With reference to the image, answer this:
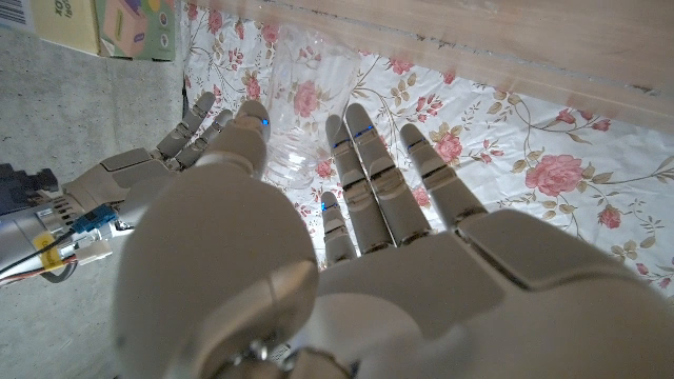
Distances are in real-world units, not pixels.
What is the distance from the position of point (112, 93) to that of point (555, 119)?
1148mm

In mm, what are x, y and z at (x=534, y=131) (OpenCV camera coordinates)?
(394, -116, 457)

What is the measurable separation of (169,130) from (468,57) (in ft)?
3.37

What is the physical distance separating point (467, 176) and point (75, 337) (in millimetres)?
1462

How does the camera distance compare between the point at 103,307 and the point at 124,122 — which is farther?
the point at 103,307

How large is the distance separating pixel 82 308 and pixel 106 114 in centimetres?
69.8

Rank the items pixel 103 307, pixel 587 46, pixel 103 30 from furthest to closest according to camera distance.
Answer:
pixel 103 307 → pixel 103 30 → pixel 587 46

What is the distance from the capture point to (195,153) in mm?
305

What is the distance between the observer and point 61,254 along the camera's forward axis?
187mm

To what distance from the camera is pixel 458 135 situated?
51.8cm

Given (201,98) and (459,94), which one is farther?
(459,94)

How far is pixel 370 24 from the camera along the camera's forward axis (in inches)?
11.22

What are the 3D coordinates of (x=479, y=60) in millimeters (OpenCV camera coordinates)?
(180, -152, 287)

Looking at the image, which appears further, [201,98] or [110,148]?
[110,148]

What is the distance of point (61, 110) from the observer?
2.115ft

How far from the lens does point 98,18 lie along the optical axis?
0.17 meters

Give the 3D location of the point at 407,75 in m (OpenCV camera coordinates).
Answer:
(0.167, -0.248, 0.526)

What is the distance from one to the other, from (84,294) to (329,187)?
1.01 m

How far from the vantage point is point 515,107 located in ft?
1.51

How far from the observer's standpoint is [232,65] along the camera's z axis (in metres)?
0.73

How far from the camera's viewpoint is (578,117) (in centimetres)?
42.7

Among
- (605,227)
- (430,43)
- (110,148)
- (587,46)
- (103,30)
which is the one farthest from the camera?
(110,148)

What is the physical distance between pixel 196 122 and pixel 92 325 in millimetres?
1182
